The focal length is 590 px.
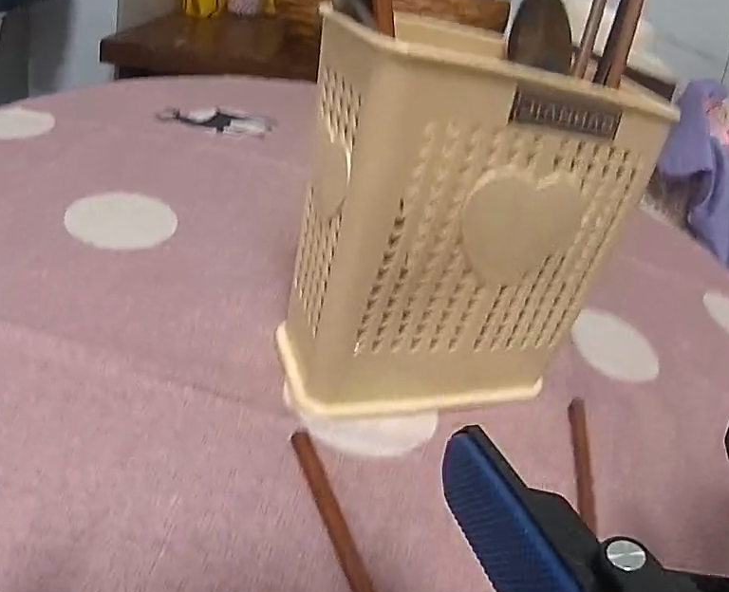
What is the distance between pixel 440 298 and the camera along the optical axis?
8.82 inches

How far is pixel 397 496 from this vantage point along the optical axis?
0.724ft

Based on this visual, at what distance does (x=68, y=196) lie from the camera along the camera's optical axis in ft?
1.109

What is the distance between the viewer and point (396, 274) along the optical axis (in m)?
0.208

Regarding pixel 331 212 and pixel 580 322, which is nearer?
pixel 331 212

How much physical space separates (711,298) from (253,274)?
1.314 feet

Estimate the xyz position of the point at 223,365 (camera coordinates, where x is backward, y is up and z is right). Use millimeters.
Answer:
(-253, -31, -62)

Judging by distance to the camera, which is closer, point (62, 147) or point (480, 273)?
point (480, 273)

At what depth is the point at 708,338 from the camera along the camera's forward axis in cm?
39.3

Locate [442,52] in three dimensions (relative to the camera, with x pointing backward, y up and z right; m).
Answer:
(-0.159, 0.069, 0.026)

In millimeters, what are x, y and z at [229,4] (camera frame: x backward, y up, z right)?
(-966, 543, -228)

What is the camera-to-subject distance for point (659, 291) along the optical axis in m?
0.431

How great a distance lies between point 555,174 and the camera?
20.3 cm

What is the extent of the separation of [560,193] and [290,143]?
1.061 feet

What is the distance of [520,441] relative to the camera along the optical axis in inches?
10.34

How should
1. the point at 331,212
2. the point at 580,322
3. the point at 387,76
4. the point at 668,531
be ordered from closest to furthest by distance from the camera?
1. the point at 387,76
2. the point at 331,212
3. the point at 668,531
4. the point at 580,322

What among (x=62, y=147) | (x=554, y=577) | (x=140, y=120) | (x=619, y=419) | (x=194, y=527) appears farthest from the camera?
(x=140, y=120)

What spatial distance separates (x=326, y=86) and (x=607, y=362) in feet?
0.775

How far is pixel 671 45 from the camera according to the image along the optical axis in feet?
3.526

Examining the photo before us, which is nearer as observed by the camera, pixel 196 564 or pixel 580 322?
pixel 196 564

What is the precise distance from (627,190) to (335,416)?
0.155 metres

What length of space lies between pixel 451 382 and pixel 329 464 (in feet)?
0.227

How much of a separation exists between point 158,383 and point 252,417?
1.70 inches
